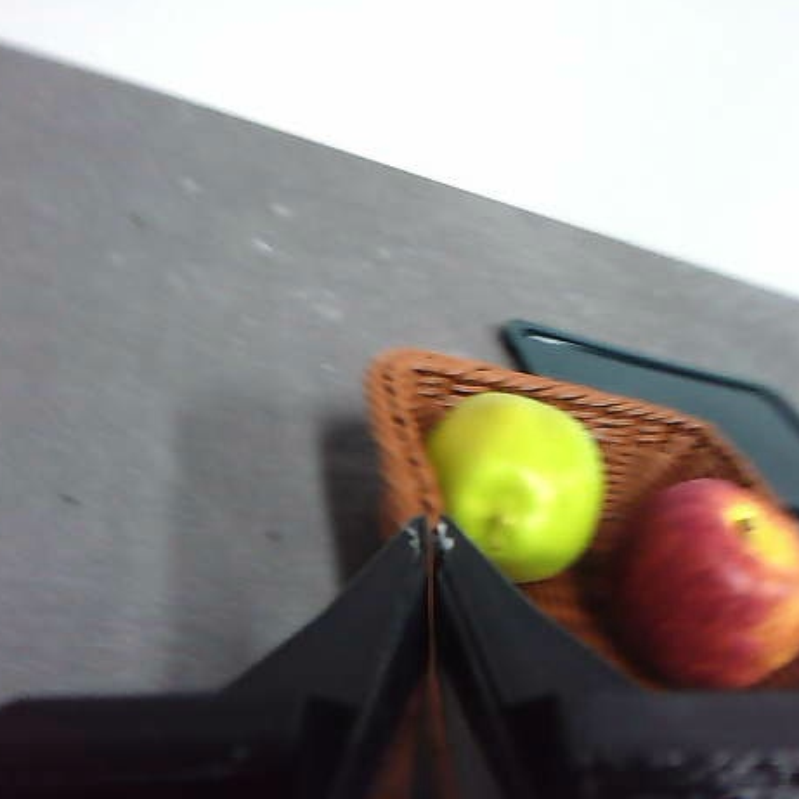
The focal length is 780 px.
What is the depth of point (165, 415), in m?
0.333
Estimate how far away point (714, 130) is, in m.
0.833
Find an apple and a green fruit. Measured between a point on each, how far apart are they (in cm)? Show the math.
Apple: pixel (720, 579), depth ≈ 26.8 cm
Green fruit: pixel (519, 484), depth ≈ 26.3 cm
Offset across the image ≈ 7.6 cm
Depth offset = 26.8 − 26.3 = 0.5 cm
Distance = √(offset across the image² + depth offset²) = √(7.6² + 0.5²) = 7.6 cm
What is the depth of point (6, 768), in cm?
5.1
